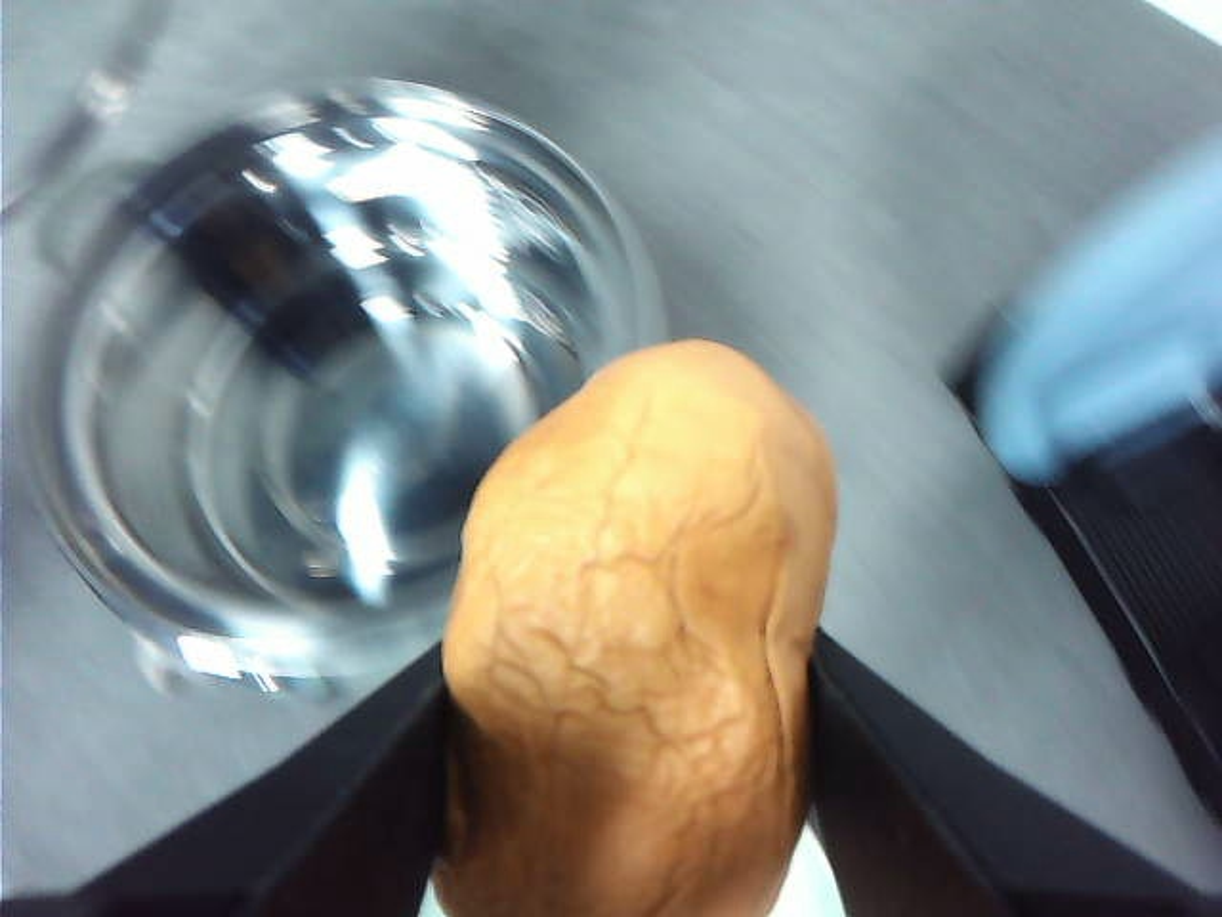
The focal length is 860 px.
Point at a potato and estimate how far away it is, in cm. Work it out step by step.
Position in the image: (646, 535)
Opposite edges: (452, 616), (807, 652)
Apparent size = √((807 - 452)² + (652 - 616)²) = 357 px
True size ≈ 4.2 cm
Depth = focal length · true size / apparent size = 860 · 4.2 / 357 = 10.1 cm
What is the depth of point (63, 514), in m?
0.313
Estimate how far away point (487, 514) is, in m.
0.106
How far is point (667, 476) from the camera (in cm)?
9.7
